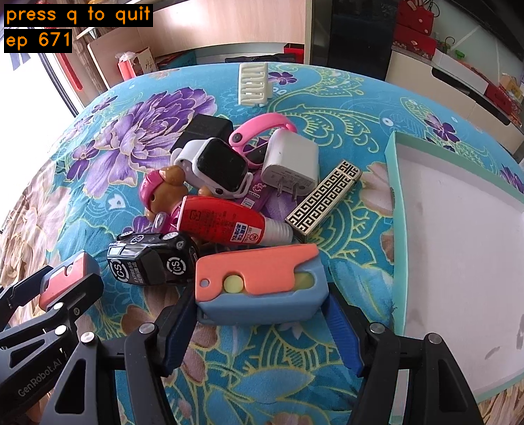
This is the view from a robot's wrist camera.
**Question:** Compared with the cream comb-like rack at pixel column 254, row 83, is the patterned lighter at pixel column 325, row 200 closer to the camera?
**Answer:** yes

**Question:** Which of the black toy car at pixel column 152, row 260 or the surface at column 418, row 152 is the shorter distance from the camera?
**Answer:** the black toy car at pixel column 152, row 260

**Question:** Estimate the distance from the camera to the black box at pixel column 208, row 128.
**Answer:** roughly 181 mm

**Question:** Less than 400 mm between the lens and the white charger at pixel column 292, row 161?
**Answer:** yes

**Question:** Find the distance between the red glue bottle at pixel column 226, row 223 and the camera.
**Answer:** roughly 124 mm

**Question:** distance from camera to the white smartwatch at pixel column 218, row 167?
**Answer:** roughly 143 mm

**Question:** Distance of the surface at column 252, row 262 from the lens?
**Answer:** roughly 107 mm

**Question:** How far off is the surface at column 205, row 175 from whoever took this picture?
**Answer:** roughly 138 mm

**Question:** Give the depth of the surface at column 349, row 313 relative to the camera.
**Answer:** roughly 81 mm

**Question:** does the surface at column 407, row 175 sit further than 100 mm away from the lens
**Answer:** yes

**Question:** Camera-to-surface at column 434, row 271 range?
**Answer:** roughly 125 mm

